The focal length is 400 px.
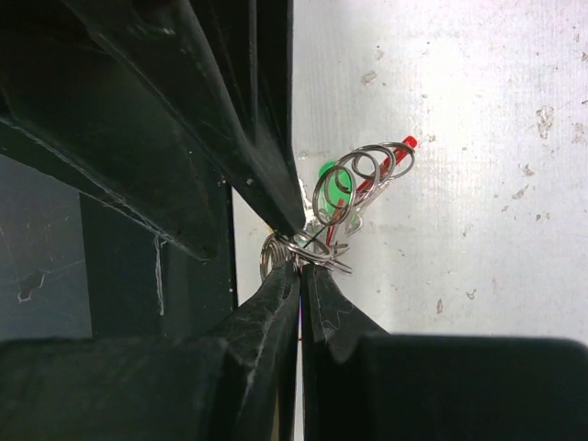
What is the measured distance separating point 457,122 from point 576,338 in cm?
17.4

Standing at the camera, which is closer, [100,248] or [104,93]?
[104,93]

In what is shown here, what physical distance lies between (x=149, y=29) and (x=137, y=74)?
12 millimetres

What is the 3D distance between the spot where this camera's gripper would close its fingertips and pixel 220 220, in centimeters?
18.4

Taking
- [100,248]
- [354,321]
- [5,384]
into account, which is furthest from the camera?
[100,248]

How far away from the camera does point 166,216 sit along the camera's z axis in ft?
0.40

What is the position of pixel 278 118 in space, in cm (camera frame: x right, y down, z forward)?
(-0.5, -3.4, 13.1)

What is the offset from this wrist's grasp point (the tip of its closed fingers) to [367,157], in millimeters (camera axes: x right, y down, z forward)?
(52, -64, 139)

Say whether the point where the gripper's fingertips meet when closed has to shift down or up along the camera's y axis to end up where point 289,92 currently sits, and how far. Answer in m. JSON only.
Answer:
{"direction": "up", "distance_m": 0.060}

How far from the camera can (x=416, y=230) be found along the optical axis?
0.946 feet

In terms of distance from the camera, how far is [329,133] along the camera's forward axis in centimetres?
29.5

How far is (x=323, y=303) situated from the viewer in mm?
98

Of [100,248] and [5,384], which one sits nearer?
[5,384]

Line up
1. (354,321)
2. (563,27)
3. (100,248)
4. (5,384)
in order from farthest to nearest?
(100,248) → (563,27) → (354,321) → (5,384)

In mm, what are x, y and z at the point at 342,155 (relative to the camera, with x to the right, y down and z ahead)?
(36, -48, 294)

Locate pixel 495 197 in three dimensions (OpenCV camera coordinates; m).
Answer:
(0.142, -0.016, 0.274)

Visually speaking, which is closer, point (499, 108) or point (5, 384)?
point (5, 384)

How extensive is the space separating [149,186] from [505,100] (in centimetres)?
25.2

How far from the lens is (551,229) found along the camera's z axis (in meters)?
0.27

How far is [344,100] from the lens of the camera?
29.0 centimetres

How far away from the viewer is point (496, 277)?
0.28 m

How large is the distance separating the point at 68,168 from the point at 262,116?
0.186 feet

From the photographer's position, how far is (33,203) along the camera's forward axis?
358mm

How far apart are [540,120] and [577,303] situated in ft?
0.42

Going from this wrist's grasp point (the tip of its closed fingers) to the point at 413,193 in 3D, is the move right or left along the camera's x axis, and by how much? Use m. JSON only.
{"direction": "right", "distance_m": 0.085}

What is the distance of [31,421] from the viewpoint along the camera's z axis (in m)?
0.03

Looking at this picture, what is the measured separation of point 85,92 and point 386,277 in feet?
0.81
